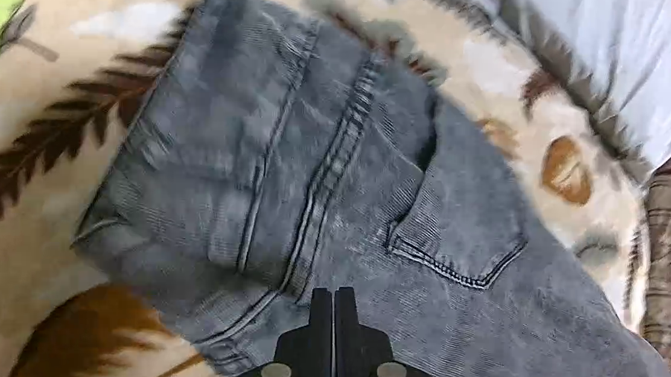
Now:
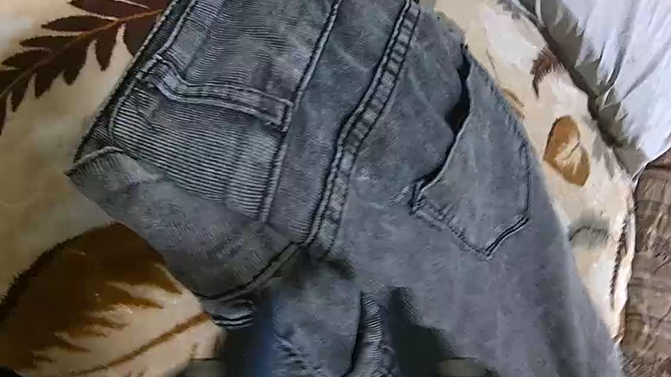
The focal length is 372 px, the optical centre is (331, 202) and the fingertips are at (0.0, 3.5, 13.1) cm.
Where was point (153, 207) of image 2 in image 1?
[145, 267]
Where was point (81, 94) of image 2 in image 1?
[82, 169]
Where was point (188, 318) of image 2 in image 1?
[185, 358]
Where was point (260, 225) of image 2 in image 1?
[238, 277]
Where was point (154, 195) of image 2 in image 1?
[145, 256]
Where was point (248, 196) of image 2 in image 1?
[226, 252]
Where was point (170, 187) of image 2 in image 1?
[159, 248]
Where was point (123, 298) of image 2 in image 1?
[127, 343]
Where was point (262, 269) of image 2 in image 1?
[240, 317]
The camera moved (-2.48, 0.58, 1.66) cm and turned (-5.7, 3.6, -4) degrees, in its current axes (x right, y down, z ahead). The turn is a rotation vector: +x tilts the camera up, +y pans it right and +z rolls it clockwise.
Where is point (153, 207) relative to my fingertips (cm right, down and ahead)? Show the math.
Match in image 1: (145, 267)
Lens distortion: too large to triangulate
Estimated depth ≈ 11.5 cm
Right of the camera ≈ -6.0 cm
Down from the camera ≈ 0.2 cm
Offset = (right, down, depth) - fingertips = (-6.0, 0.2, 11.5) - (0.0, 3.5, 13.1) = (-6.0, -3.3, -1.6) cm
Is that point where the fingertips would close? no
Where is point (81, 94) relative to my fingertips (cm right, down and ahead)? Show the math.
Match in image 1: (82, 169)
Lens distortion: large, but it mostly cancels out here
Corrected for the turn = (82, 169) rotated by (5.7, -3.6, 4) degrees = (46, 109)
Disparity in x = 46 - 81 = -35 px
Pixels from centre = 46 - 331 = -285 px
Depth = (focal length · move right - pixels from centre · move ahead) / disparity = (372 · (-2.48) - (-285) · 1.66) / (-35) = (-922.56 - (-473.1)) / (-35) = -449.46 / (-35) = 12.8 cm
Right of the camera ≈ -10.6 cm
Down from the camera ≈ -4.7 cm
Offset = (right, down, depth) - fingertips = (-10.6, -4.7, 12.8) - (0.0, 3.5, 13.1) = (-10.6, -8.2, -0.3) cm
Is that point where the fingertips would close? no
